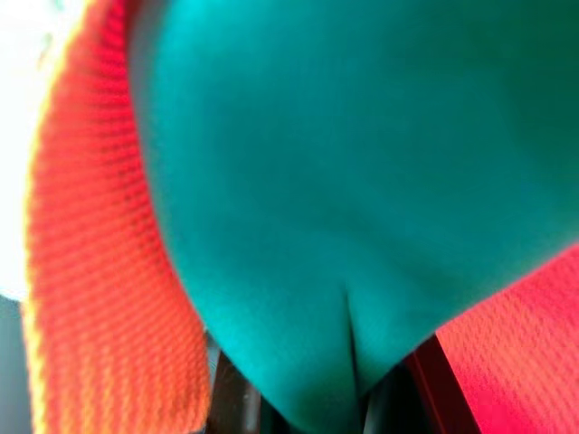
**Question:** Find the distance between the spot at pixel (100, 136) and the camera.
(A) 2.5 cm (B) 0.8 cm (C) 4.4 cm (D) 1.4 cm
**Answer:** C

**Question:** Give the depth of the spot at pixel (371, 279) relative to the camera.
(A) 3.8 cm (B) 6.0 cm
**Answer:** B

**Question:** Please compare the spot at pixel (90, 326) and the spot at pixel (557, 321) and say which is nearer to the camera.
(A) the spot at pixel (90, 326) (B) the spot at pixel (557, 321)
**Answer:** A

**Question:** What depth does the camera see the spot at pixel (536, 333) at?
(A) 7.4 cm (B) 12.0 cm
**Answer:** A

**Question:** distance camera the spot at pixel (463, 303)
(A) 6.1 cm (B) 1.6 cm (C) 3.1 cm
**Answer:** A

**Question:** How far away from the viewer does the spot at pixel (381, 348) sit?
(A) 6.1 cm (B) 3.6 cm (C) 2.1 cm
**Answer:** A

**Question:** How far is the spot at pixel (381, 348) located from the spot at pixel (100, 136)?
(A) 11.3 cm (B) 23.8 cm (C) 2.6 cm (D) 5.4 cm
**Answer:** D

